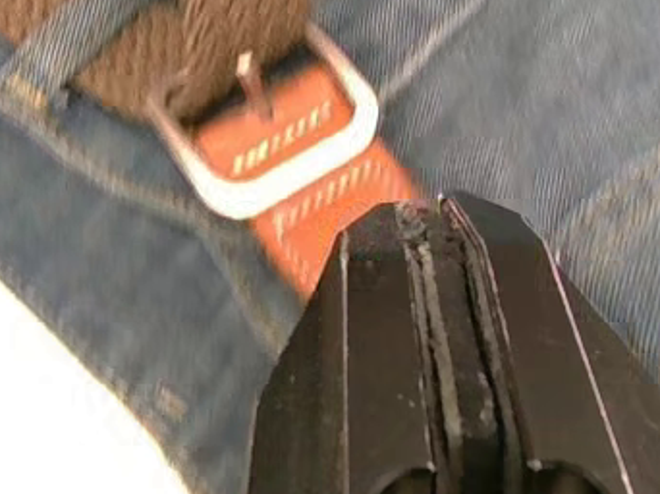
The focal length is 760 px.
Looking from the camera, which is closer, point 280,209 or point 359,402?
point 359,402

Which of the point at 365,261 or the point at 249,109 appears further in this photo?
the point at 249,109

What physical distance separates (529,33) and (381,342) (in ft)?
0.368

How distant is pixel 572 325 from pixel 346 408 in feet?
0.071

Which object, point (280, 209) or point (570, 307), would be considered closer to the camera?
point (570, 307)

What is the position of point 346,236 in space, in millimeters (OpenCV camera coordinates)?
(2, -1, 77)

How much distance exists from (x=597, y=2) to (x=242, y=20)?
8.5 cm

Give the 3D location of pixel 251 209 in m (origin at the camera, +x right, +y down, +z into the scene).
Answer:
(-0.011, -0.006, 0.113)

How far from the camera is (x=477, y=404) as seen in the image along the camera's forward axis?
61 millimetres

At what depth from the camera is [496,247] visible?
0.240ft

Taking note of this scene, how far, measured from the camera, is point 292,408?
2.52 inches

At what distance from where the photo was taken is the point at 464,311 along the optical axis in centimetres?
7.0

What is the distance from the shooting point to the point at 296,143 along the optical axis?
11.6 cm

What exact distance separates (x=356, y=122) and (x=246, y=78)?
19mm

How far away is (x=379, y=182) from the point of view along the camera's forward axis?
11.3 centimetres

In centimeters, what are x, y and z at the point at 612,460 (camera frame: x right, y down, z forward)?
(2.1, 1.6, 5.6)

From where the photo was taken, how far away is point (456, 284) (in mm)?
72

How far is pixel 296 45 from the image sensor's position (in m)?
0.124

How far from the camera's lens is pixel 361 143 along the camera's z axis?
0.378 ft
